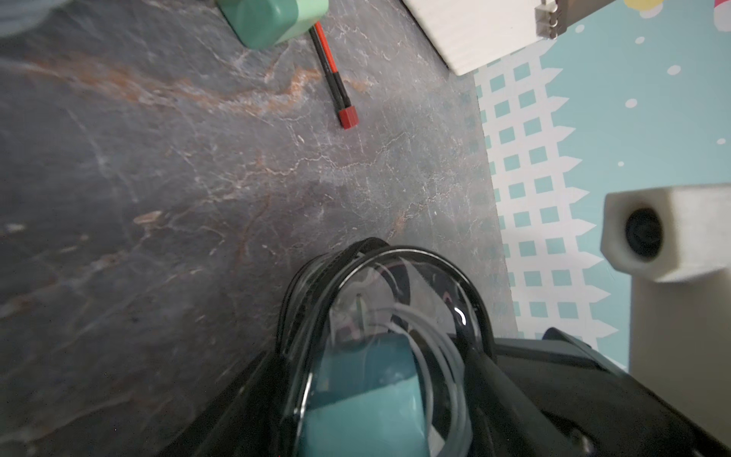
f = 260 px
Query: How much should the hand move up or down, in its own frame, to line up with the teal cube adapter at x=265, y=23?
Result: 109 millimetres up
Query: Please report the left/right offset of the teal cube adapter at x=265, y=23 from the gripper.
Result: 42 millimetres to the left
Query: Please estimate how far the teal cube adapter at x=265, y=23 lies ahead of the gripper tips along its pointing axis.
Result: about 64 millimetres
